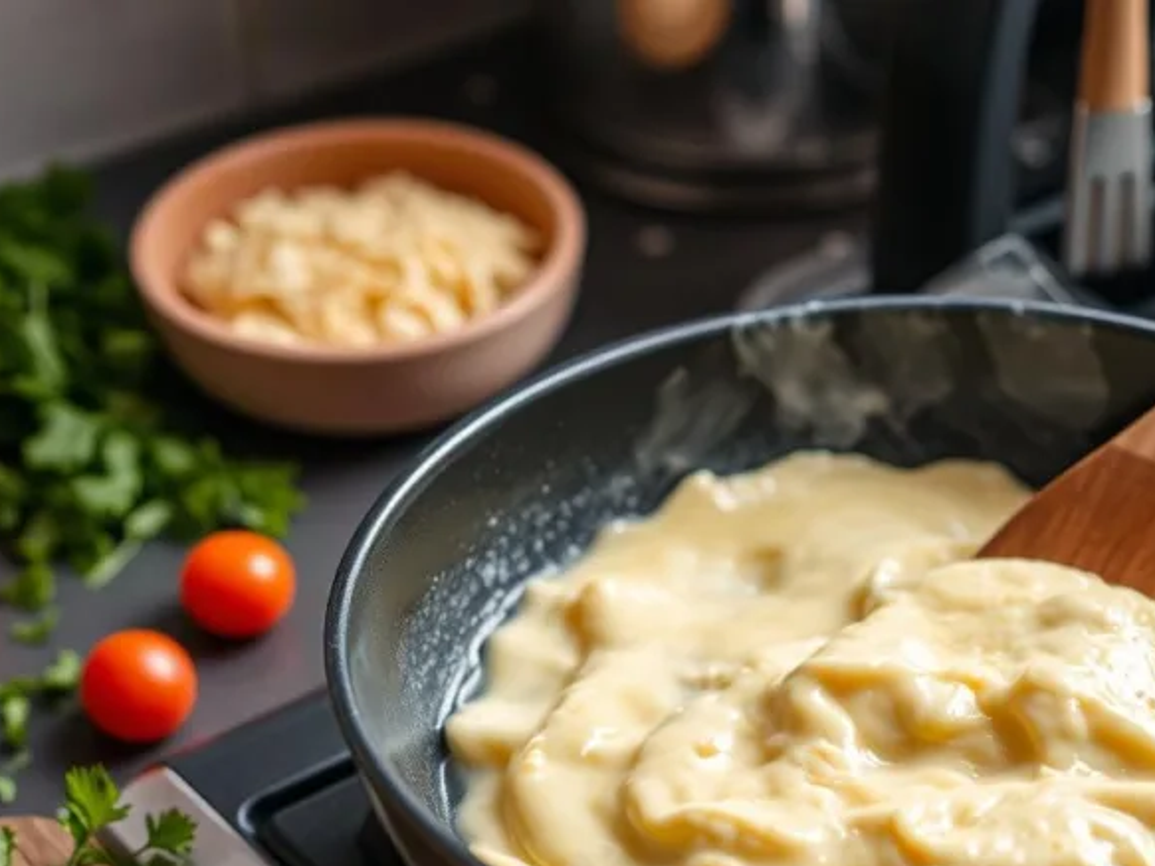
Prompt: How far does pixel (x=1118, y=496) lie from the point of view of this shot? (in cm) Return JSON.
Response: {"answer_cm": 79.9}

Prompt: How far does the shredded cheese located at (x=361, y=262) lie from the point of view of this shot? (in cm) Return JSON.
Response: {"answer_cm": 96.0}

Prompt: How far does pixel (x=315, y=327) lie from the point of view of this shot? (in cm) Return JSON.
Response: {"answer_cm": 94.5}

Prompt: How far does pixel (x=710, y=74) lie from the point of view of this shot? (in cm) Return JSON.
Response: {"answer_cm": 103.5}

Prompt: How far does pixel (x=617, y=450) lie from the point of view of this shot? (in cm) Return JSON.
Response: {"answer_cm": 83.5}

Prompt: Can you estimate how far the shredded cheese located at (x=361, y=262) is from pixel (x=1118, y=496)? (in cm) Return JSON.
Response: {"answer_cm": 26.8}

